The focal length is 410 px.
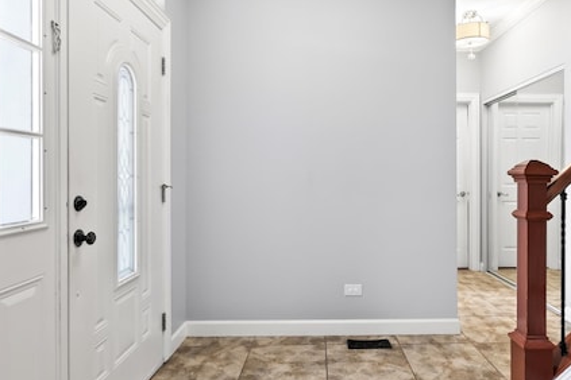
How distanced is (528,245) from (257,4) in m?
2.41

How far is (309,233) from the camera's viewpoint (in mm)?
3045

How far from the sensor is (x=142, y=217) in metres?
2.35

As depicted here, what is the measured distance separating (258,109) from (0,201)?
191 centimetres

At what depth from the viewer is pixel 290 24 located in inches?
118

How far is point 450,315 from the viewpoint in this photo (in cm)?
297

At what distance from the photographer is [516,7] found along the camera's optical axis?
3.72 metres

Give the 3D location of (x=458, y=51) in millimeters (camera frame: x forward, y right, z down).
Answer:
(4705, 2060, -1648)

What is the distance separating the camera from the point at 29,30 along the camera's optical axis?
4.85 feet

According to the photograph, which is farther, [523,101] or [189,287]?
[523,101]

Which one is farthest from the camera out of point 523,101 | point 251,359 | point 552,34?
point 523,101

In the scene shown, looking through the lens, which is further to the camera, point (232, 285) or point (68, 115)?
point (232, 285)

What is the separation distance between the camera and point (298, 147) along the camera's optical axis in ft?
9.92

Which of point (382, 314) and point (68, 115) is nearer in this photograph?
point (68, 115)

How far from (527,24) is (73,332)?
4.24m

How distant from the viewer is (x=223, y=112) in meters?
3.06

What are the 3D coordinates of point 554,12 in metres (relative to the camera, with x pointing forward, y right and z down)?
(3.25, 2.27, -1.50)

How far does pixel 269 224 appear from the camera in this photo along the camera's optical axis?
10.1 feet

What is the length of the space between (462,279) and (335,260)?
2202 millimetres

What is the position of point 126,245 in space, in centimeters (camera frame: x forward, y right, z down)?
(221, -80, 28)

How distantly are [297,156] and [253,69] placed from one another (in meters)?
0.72

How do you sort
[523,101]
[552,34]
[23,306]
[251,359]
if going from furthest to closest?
[523,101]
[552,34]
[251,359]
[23,306]

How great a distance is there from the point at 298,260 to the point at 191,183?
967 mm
